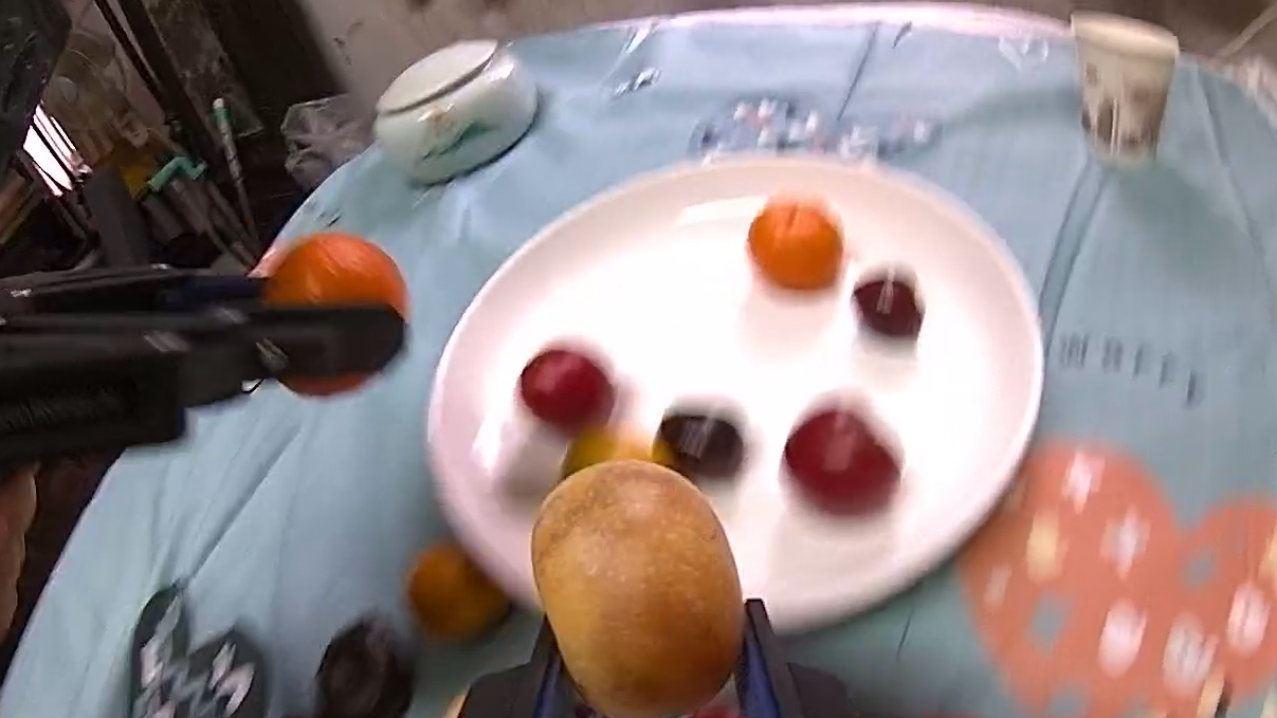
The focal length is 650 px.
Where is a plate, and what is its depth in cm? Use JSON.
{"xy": [646, 278], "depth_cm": 32.5}
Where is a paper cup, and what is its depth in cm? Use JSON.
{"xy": [1129, 58], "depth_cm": 24.2}
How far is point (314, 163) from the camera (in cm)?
110.2
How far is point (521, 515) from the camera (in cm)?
25.5
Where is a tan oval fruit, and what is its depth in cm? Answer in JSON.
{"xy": [635, 569], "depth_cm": 9.5}
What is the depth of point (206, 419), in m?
0.377
